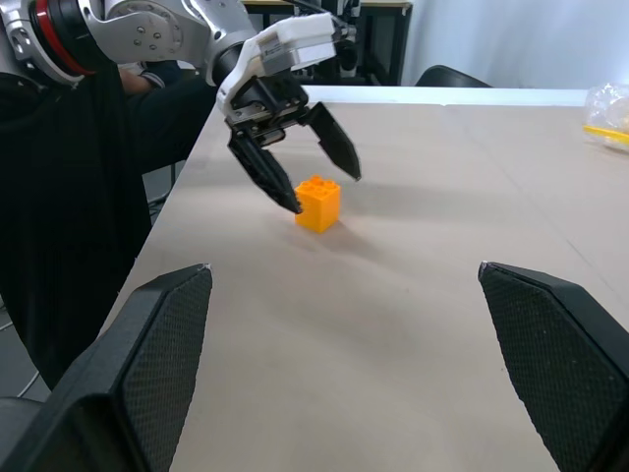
> How much distance separates the camera from the point at (x=295, y=397)?
Approximately 21.4 cm
> Along the camera's optical axis, how much farther is the point at (x=80, y=32) than the point at (x=206, y=297)?
Approximately 18.9 cm
> Report the depth value at the point at (x=385, y=300).
Approximately 27.7 cm
> Looking at this photo, what's the depth of the point at (x=385, y=274)?
Approximately 29.9 cm
